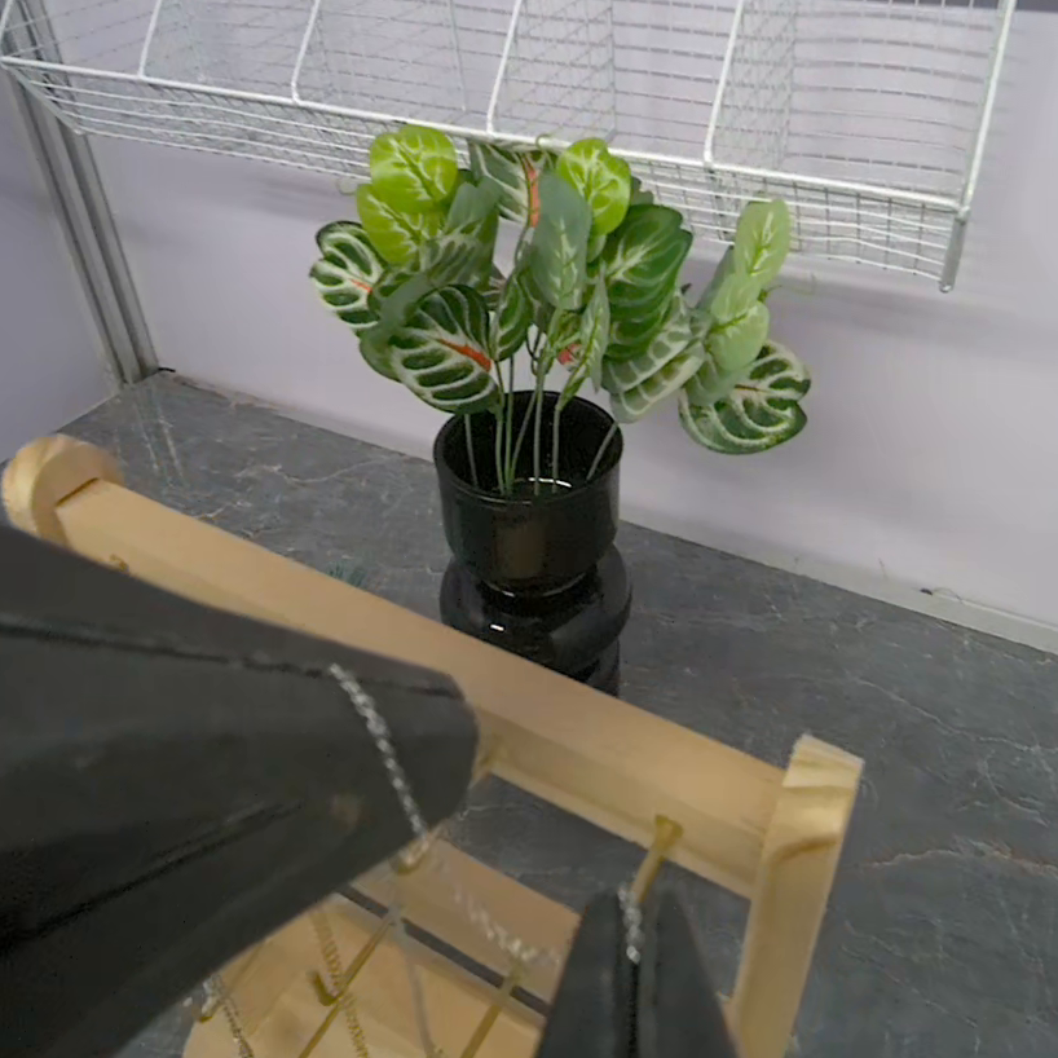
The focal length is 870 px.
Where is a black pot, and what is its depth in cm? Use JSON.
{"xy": [533, 578], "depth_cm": 41.4}
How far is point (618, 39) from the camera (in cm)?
51.0
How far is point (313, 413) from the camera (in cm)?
78.7
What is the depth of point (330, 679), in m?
0.09
